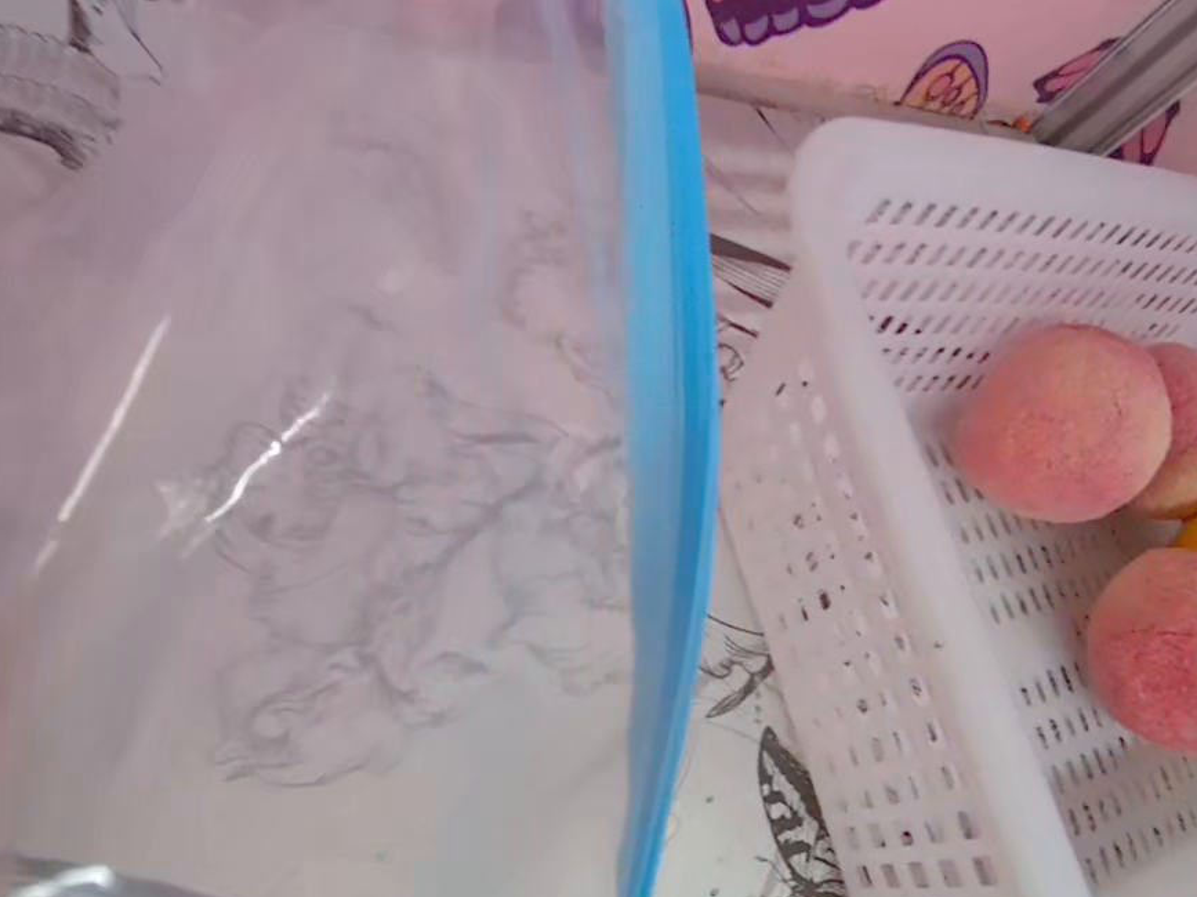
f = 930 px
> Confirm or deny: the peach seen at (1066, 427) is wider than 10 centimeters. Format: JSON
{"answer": false}
